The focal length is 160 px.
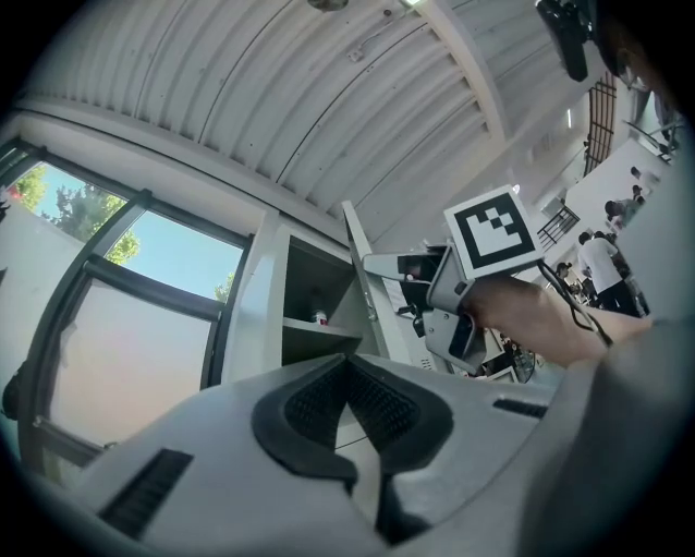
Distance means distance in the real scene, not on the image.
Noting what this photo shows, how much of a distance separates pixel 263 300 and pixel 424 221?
1.632m

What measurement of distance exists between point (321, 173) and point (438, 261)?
1.424 metres

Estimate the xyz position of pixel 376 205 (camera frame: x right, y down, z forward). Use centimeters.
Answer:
(29.3, -73.8, 157.1)

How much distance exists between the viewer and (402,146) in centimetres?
113.9

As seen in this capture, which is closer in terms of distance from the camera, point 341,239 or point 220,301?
point 220,301

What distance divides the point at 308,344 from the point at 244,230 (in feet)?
3.842

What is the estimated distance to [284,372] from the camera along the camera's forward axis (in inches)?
3.11

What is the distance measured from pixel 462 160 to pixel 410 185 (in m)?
0.638

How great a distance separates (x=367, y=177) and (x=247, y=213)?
3.428 ft

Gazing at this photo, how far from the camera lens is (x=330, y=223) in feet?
4.829

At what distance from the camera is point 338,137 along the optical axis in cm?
103.0

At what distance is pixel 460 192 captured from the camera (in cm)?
127.8

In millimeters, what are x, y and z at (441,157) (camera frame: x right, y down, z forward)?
(897, -1143, 1229)

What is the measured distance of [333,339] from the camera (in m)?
0.433

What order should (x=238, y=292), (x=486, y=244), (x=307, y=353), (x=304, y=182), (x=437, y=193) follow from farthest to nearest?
(x=437, y=193) > (x=304, y=182) > (x=238, y=292) > (x=307, y=353) > (x=486, y=244)

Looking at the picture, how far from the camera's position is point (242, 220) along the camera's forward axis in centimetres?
109.7

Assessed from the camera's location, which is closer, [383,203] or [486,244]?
[486,244]

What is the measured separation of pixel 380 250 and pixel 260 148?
4.947 ft

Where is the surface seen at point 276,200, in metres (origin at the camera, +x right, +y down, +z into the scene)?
(-0.557, -0.615, 1.157)

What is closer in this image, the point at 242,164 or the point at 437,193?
the point at 242,164

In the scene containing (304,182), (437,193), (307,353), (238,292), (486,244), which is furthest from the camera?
(437,193)

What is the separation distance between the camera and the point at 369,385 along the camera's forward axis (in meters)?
0.082

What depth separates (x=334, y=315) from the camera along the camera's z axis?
595 millimetres
